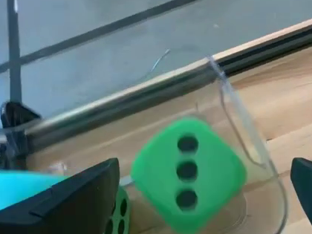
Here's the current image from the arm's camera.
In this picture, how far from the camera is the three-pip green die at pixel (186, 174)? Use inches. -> 7.0 in.
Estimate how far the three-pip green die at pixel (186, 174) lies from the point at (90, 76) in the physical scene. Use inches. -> 53.6 in.
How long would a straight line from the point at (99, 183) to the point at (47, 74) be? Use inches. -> 63.1 in.
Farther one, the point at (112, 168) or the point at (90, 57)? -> The point at (90, 57).
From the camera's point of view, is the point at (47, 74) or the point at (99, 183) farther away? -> The point at (47, 74).
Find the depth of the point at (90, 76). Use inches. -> 57.1 in.
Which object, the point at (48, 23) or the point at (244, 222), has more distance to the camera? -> The point at (48, 23).
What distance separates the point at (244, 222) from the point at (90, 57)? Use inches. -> 56.7 in.
